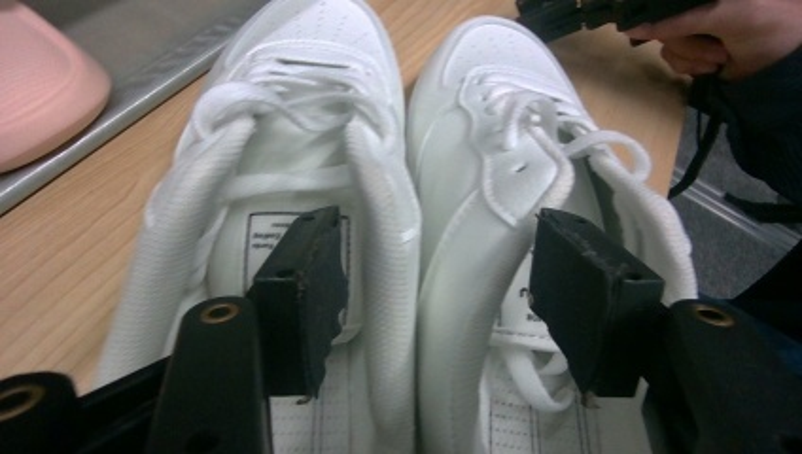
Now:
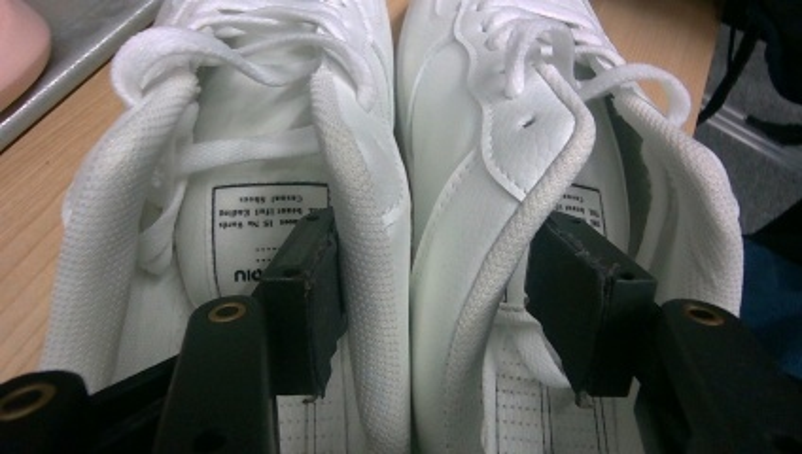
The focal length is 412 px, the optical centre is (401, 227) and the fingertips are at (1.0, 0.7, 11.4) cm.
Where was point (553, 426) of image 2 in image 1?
[542, 450]
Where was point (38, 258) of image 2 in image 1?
[72, 276]
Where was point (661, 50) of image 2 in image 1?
[635, 127]
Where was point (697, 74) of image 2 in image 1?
[667, 149]
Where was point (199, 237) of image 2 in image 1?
[233, 256]
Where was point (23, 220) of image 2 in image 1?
[63, 241]
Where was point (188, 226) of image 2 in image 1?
[223, 246]
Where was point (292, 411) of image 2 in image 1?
[285, 412]
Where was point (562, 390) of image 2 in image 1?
[551, 415]
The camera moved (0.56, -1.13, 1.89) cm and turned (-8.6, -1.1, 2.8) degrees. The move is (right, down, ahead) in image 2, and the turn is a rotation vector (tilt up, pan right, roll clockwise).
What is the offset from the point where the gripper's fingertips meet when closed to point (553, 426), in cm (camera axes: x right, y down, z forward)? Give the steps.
Match in image 1: (542, 450)
Lens distortion: small
With the camera's turn undone = (542, 450) rotated by (8.6, 1.1, -2.8) degrees = (550, 370)
Parallax in y = 370 - 426 = -56 px
Pixels from centre = 370 - 227 = 143 px
Depth = (focal length · move down - pixels from centre · move ahead) / parallax = (412 · (-1.13) - 143 · 1.89) / (-56) = (-465.56 - 270.27) / (-56) = -735.83 / (-56) = 13.1 cm
Right of the camera = (x - centre x) · depth / focal length = (553 - 401) · 13.1 / 412 = 4.8 cm
Down from the camera = (y - centre y) · depth / focal length = (426 - 227) · 13.1 / 412 = 6.3 cm
From the fingertips = (right, down, depth) - fingertips = (4.8, 6.3, 13.1) - (1.0, 0.7, 11.4) = (3.8, 5.6, 1.7) cm
Is that point where the fingertips would close? no
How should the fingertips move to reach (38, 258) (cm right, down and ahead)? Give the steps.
Match in image 1: (72, 276)
Lens distortion: small
With the camera's turn undone = (72, 276) rotated by (8.6, 1.1, -2.8) degrees = (89, 229)
Parallax in x = 89 - 38 = 51 px
Pixels from centre = 89 - 401 = -312 px
Depth = (focal length · move right - pixels from centre · move ahead) / parallax = (412 · 0.56 - (-312) · 1.89) / 51 = (230.72 - (-589.68)) / 51 = 820.4 / 51 = 16.1 cm
Right of the camera = (x - centre x) · depth / focal length = (38 - 401) · 16.1 / 412 = -14.2 cm
Down from the camera = (y - centre y) · depth / focal length = (258 - 227) · 16.1 / 412 = 1.2 cm
From the fingertips = (right, down, depth) - fingertips = (-14.2, 1.2, 16.1) - (1.0, 0.7, 11.4) = (-15.2, 0.5, 4.7) cm
Is that point where the fingertips would close? no
